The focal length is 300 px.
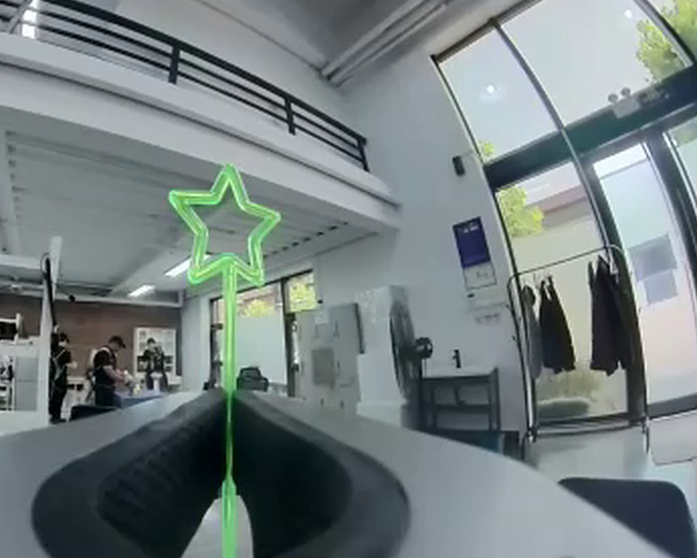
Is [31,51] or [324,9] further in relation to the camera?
[324,9]

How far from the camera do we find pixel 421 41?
3461 mm

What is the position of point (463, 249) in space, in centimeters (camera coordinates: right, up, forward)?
(117.6, 27.8, 322.4)

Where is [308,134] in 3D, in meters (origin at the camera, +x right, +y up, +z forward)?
(-0.361, 1.526, 3.031)

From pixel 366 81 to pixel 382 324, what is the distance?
3.322 meters

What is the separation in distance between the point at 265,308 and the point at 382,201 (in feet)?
9.169

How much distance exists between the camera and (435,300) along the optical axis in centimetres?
335.4

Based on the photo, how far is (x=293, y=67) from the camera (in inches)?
134.14

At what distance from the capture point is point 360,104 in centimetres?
403.5

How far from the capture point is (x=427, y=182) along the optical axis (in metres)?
3.476

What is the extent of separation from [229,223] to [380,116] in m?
2.450

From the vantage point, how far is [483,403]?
2.868 m

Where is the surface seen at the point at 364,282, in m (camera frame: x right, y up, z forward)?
(0.198, -0.038, 3.862)

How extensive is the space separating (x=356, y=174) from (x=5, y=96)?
285.8 cm

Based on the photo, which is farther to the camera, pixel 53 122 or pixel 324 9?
pixel 324 9

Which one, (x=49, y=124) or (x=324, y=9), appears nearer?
(x=49, y=124)

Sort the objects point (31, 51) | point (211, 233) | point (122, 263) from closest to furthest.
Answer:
point (31, 51) → point (211, 233) → point (122, 263)

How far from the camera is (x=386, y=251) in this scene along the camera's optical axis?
3.715 metres

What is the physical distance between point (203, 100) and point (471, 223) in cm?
274.9

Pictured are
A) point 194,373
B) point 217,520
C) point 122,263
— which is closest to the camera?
point 217,520

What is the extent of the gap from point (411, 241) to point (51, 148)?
11.688ft

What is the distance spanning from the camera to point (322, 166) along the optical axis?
2.556 m

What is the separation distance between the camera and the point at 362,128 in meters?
4.000
